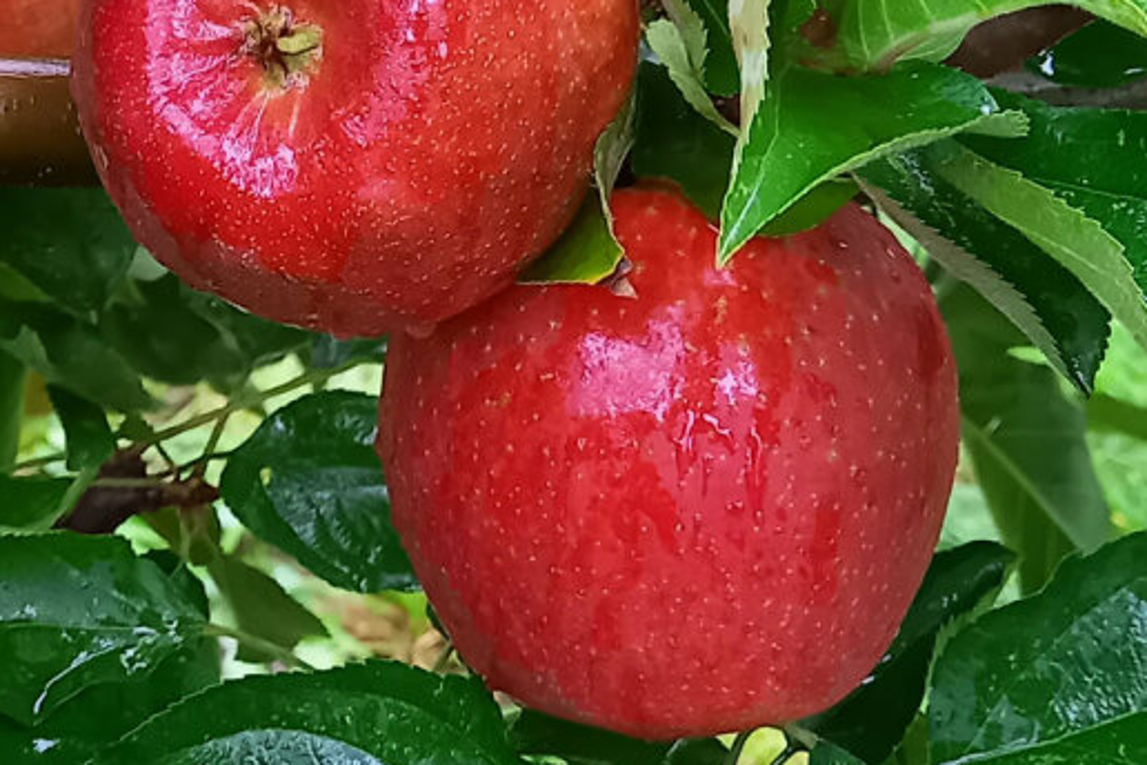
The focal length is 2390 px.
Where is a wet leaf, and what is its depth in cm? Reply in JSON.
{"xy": [321, 492], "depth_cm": 42.0}
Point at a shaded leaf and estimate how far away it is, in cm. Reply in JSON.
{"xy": [994, 263], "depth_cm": 30.7}
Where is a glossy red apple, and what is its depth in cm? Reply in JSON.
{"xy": [356, 30], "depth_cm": 27.2}
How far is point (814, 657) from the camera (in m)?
0.317
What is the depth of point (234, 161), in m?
0.275
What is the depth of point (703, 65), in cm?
28.9
